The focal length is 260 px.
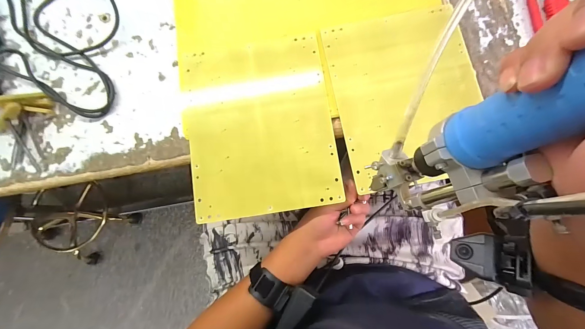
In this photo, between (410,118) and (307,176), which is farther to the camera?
(307,176)

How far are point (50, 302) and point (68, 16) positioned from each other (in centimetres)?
120.1

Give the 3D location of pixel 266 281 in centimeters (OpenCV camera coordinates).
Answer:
(-3.3, 15.1, 33.2)

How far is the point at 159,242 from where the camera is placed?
3.573ft

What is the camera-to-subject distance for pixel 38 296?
1.037 meters

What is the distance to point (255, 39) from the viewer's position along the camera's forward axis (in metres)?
0.375

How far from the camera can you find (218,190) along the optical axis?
13.30 inches

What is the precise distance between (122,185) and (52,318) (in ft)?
1.915

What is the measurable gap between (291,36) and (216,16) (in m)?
0.114

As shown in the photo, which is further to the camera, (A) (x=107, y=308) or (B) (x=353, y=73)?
(A) (x=107, y=308)

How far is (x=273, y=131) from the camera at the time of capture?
1.144 feet

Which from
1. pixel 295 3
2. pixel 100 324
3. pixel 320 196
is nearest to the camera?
pixel 320 196

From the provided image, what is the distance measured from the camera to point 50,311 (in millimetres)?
1037

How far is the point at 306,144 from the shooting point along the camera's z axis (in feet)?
1.137

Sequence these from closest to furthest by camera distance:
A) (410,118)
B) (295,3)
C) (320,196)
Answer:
(410,118)
(320,196)
(295,3)

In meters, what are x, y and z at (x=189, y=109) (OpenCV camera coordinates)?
(-0.143, -0.076, 0.355)

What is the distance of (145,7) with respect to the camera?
0.392 metres

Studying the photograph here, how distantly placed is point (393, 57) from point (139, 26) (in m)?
0.379

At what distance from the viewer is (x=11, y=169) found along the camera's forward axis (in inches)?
13.86

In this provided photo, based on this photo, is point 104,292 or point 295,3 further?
point 104,292

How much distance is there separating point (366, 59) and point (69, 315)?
1.420 meters

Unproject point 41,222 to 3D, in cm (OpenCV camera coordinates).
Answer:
(-95.1, 22.0, 97.1)

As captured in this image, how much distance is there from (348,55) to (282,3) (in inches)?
5.17
